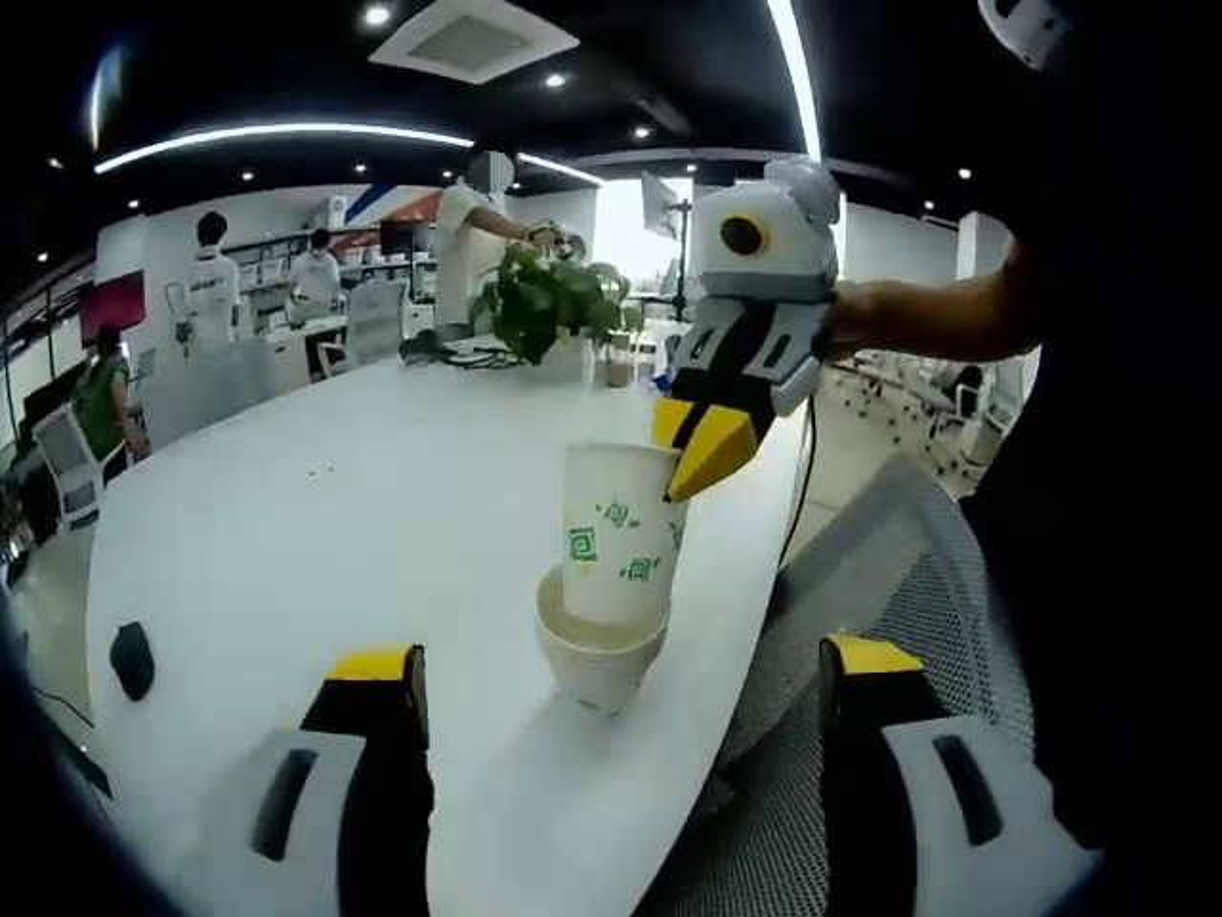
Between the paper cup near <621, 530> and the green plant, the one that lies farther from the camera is the green plant.
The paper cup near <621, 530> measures 5.5 centimeters across.
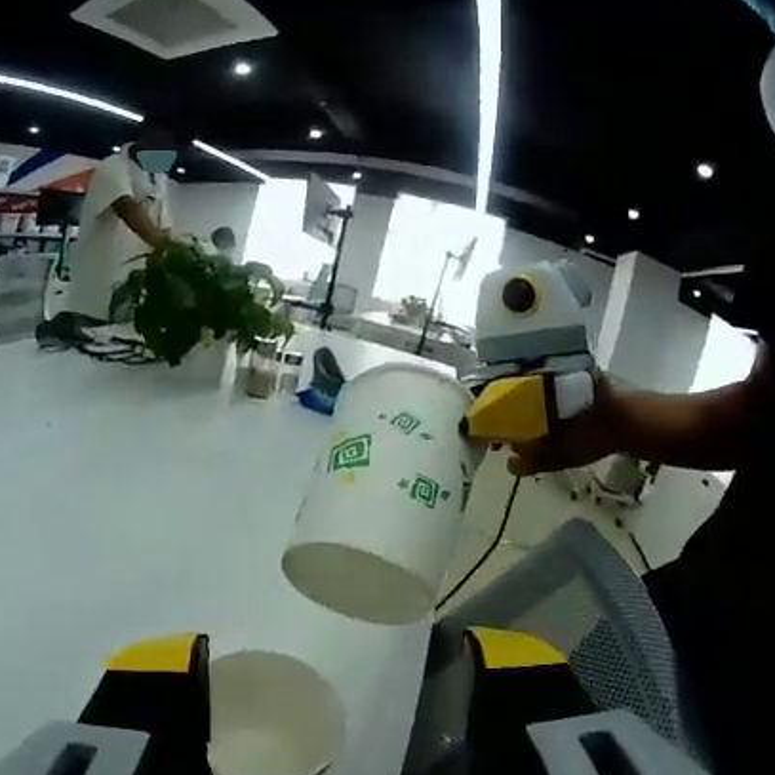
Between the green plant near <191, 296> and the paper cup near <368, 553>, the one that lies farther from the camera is the green plant.
